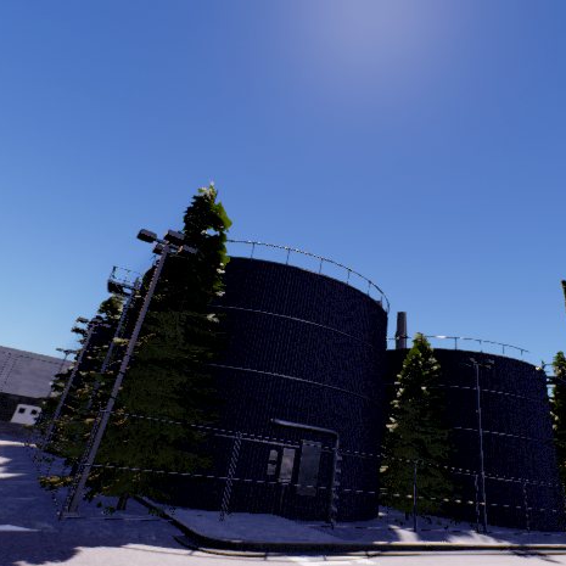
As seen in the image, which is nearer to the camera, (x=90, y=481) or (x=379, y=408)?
(x=90, y=481)

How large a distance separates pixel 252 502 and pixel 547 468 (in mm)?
25657

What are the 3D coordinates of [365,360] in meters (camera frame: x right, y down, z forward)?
(5.16, 4.69, 23.59)

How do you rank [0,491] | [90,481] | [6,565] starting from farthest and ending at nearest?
[0,491] → [90,481] → [6,565]

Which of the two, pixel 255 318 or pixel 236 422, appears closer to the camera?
pixel 236 422

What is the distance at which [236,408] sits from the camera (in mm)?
19717

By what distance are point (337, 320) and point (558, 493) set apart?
81.9 feet

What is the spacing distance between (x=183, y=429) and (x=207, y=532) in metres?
3.84

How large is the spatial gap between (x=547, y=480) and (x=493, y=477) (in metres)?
5.28

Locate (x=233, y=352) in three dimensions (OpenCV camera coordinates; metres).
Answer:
(-2.40, 3.52, 20.77)

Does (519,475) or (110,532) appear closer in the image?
(110,532)

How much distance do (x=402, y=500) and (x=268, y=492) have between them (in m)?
9.90

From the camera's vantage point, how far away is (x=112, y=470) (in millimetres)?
15681

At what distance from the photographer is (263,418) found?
19.7 meters

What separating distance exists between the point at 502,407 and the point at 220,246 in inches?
1030

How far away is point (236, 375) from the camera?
66.7 ft

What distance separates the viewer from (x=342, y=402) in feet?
70.8

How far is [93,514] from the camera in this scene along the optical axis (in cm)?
1444

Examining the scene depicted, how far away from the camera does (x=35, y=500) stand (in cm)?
1554

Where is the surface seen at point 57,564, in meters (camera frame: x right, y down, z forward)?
(-4.73, 5.99, 9.45)

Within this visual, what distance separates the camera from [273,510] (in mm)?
18469

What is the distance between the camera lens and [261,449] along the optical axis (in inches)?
755

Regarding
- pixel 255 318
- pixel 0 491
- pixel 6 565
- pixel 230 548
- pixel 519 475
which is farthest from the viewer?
pixel 519 475
